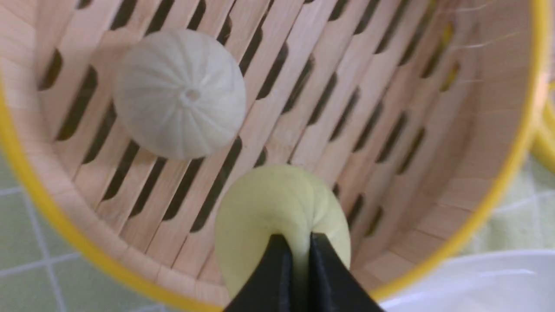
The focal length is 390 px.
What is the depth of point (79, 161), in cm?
16.7
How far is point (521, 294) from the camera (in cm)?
25.9
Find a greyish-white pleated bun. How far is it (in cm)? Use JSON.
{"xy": [180, 93], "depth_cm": 14.6}
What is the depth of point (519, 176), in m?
0.26
